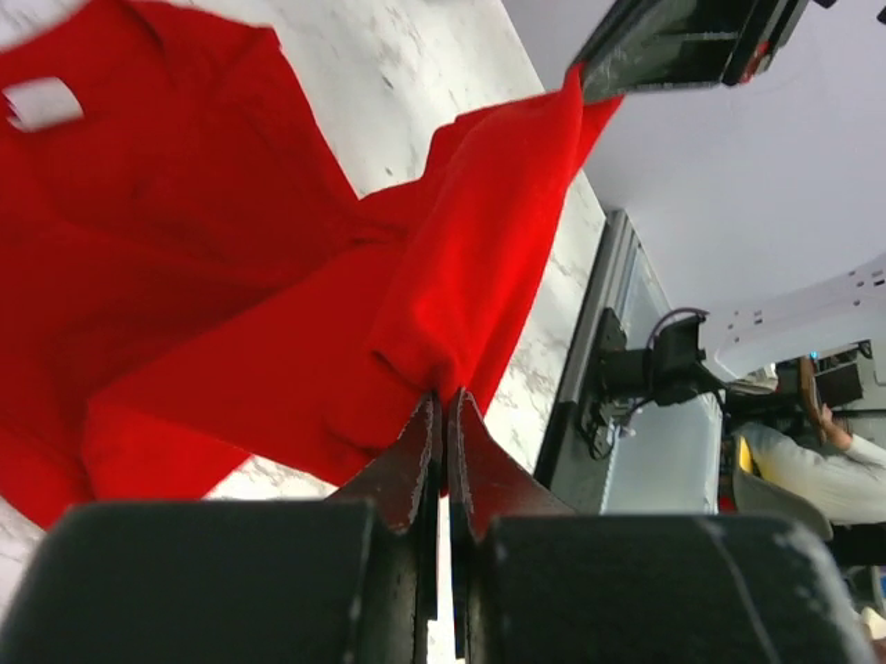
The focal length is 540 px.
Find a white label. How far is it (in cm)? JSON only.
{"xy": [42, 103], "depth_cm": 24.1}
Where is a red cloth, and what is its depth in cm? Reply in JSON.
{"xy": [213, 310], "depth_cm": 29.3}
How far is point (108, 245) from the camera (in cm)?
25.2
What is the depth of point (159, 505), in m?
0.034
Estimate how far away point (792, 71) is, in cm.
64.5
